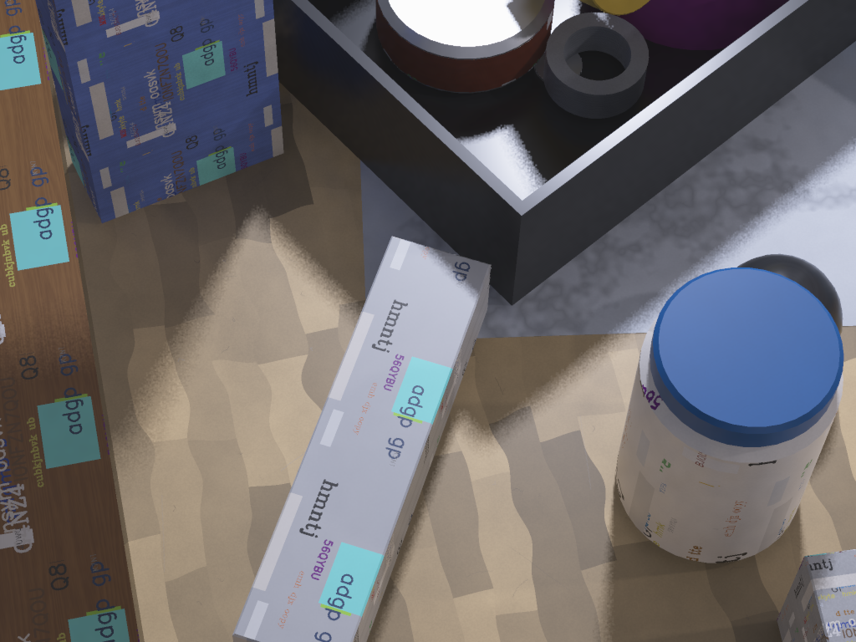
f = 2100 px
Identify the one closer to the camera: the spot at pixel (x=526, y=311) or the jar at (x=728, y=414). The jar at (x=728, y=414)
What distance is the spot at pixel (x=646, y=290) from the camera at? About 951 mm
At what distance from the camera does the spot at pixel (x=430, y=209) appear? About 953 mm
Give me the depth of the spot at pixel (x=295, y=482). About 855 mm
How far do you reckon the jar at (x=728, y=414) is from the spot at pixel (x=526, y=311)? About 179 mm
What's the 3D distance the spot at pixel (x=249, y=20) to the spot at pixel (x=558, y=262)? About 179 mm
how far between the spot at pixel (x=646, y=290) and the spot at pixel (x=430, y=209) About 105 mm
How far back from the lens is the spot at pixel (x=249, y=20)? About 889 mm
